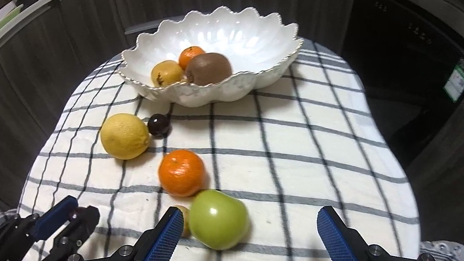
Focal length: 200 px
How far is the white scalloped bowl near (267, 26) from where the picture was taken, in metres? 0.324 metres.
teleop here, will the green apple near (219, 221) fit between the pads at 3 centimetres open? Nope.
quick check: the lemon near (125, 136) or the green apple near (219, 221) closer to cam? The green apple.
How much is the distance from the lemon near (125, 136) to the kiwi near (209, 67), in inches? 5.0 inches.
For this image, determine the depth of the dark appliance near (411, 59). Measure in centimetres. 34.3 centimetres.
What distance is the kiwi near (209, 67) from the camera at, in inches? 9.1 inches.
